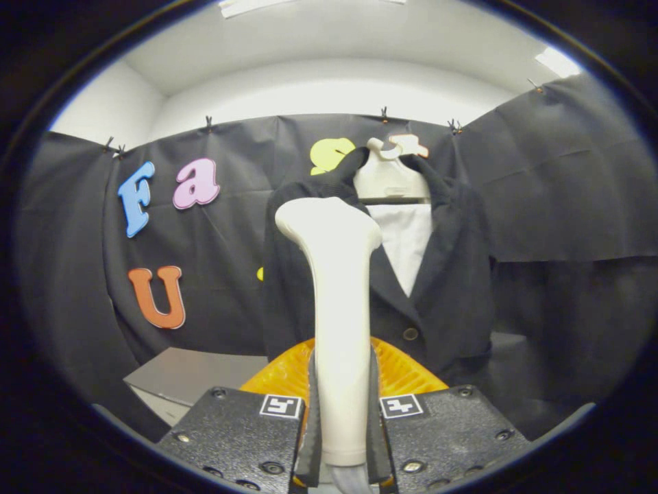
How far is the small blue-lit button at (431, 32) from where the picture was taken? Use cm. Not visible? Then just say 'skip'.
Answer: skip
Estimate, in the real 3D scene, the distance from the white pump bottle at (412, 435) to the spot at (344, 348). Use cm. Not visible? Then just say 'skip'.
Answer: skip
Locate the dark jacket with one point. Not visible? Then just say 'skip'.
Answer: (449, 288)
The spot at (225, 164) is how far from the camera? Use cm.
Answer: 70.1 cm
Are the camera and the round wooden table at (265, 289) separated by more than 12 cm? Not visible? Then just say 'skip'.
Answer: skip
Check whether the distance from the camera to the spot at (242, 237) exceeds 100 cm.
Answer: nope
